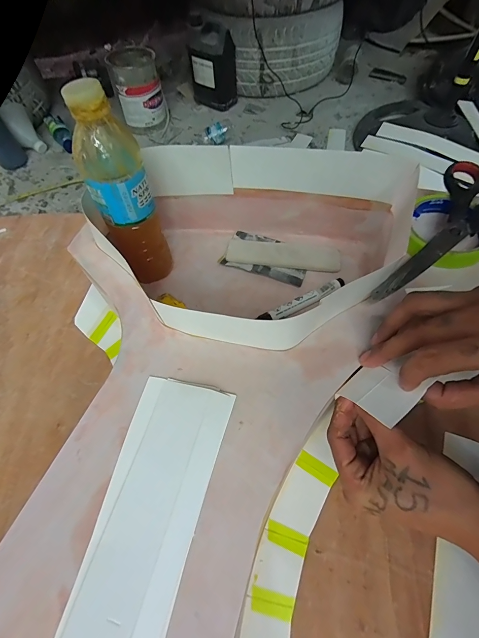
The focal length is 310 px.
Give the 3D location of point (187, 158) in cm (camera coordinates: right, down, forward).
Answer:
(-6.3, -19.2, 36.7)

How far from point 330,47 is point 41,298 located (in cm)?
139.5

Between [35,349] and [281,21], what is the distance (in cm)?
128.9

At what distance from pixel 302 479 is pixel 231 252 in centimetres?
29.5

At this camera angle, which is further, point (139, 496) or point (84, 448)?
point (84, 448)

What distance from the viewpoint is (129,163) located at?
284 millimetres

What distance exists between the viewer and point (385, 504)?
0.22 metres

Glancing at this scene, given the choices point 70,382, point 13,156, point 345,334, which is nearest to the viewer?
point 345,334

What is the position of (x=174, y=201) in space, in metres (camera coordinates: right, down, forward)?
(-0.089, -0.161, 0.419)

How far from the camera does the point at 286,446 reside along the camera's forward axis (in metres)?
0.23

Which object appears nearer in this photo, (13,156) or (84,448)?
(84,448)

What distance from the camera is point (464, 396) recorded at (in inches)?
8.33

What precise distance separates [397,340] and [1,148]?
133.5cm

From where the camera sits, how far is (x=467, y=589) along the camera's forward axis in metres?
0.28

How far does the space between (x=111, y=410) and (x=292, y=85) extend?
4.646ft

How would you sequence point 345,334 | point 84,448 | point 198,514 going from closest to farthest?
point 198,514 < point 84,448 < point 345,334

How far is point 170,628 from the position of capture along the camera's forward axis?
17.9 centimetres

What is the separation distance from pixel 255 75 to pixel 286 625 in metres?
1.50

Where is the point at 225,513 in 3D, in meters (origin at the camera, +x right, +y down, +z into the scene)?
(-0.010, 0.133, 0.209)

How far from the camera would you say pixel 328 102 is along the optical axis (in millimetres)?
1196

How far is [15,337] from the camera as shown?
1.433ft

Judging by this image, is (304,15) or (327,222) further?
(304,15)

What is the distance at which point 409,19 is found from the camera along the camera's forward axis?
145.9 cm
